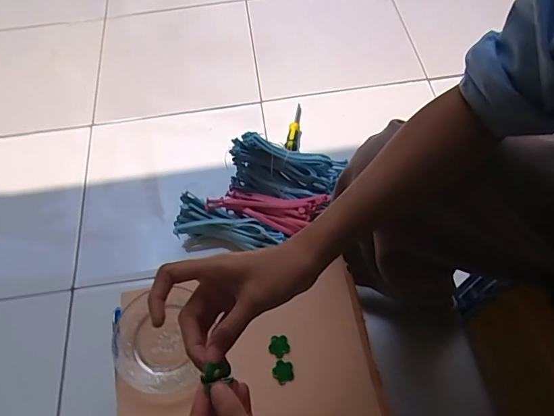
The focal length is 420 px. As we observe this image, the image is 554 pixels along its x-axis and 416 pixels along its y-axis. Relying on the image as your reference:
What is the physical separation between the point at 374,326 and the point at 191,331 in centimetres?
45.1

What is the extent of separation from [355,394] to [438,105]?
30.6cm

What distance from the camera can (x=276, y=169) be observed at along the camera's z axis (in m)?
0.779

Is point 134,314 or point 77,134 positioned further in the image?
point 77,134

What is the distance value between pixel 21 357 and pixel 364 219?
2.231 ft

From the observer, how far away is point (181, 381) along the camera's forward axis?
45.1 cm

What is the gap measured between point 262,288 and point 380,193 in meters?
0.124

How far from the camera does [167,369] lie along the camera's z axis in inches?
18.34

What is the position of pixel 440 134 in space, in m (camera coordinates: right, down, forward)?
(0.137, -0.062, 0.351)

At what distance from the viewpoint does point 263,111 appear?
94.5 centimetres

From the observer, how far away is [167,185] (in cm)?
86.5

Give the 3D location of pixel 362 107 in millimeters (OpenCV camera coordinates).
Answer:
(193, -226, 948)

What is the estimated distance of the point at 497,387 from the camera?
61.5 cm

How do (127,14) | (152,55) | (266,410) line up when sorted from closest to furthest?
(266,410)
(127,14)
(152,55)

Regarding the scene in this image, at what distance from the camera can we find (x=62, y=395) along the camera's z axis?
695 mm

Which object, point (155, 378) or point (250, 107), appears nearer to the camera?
point (155, 378)

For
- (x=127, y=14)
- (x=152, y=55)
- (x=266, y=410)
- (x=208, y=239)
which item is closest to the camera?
(x=266, y=410)

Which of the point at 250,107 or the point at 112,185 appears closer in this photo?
the point at 112,185

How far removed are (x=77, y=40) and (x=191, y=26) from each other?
0.309m

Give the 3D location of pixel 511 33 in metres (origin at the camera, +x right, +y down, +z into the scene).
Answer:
(0.170, -0.127, 0.305)

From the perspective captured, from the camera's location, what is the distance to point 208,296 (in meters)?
0.327

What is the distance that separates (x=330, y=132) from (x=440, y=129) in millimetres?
604

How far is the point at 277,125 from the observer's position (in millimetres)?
986
